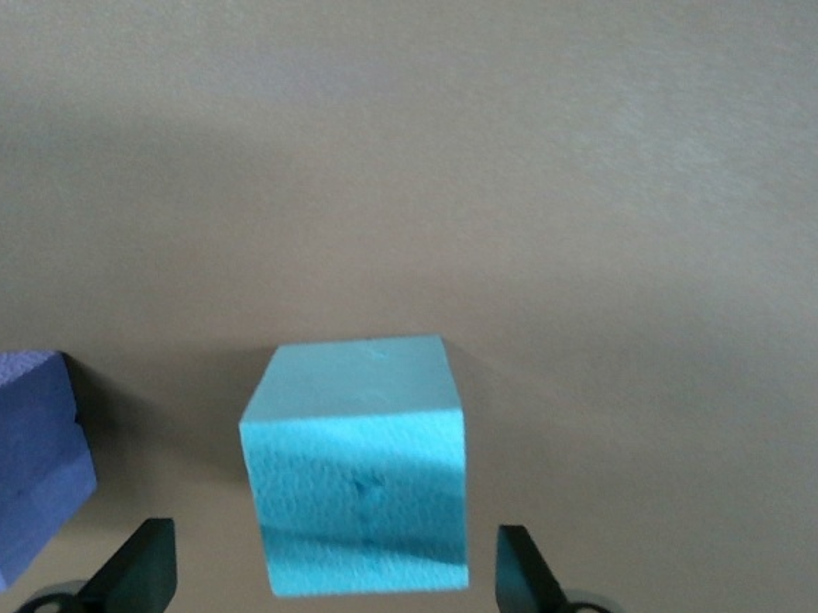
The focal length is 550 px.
1. Give the end-effector-frame move to the purple block, all three parts. I need it in centimetres. Number only. Use signs: + is right and up and forward.
-10.4, 2.2, 0.7
